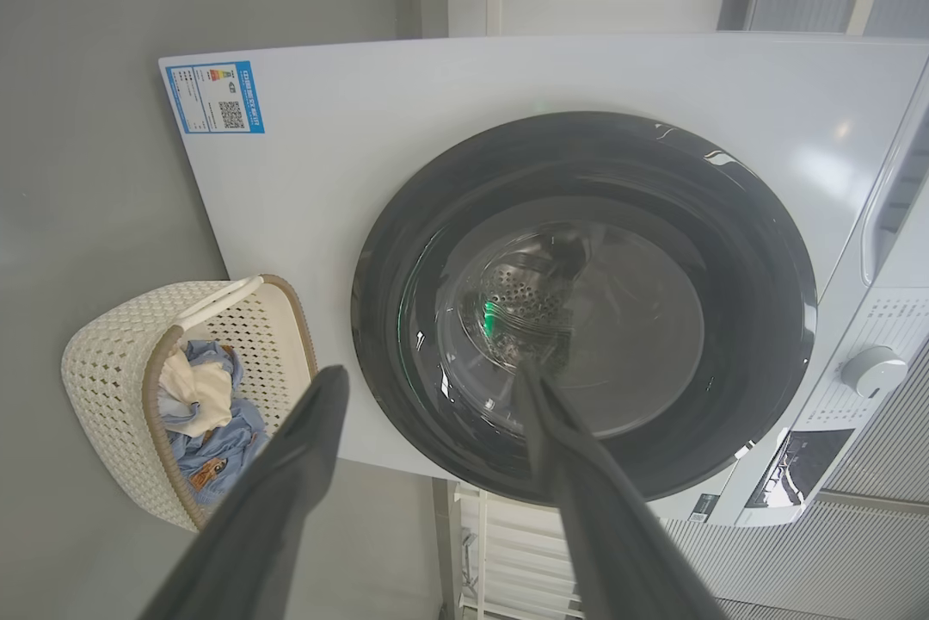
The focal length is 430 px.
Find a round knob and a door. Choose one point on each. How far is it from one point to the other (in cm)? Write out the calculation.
Round knob: pixel (874, 371), depth ≈ 39.4 cm
Door: pixel (753, 284), depth ≈ 36.7 cm
Offset in the image plane ≈ 16.6 cm
Depth offset = 39.4 - 36.7 = 2.7 cm
Total distance = √(offset in the image plane² + depth offset²) = √(16.6² + 2.7²) = 16.8 cm
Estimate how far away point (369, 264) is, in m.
0.45
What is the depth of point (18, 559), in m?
0.35
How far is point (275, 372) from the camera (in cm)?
57.0
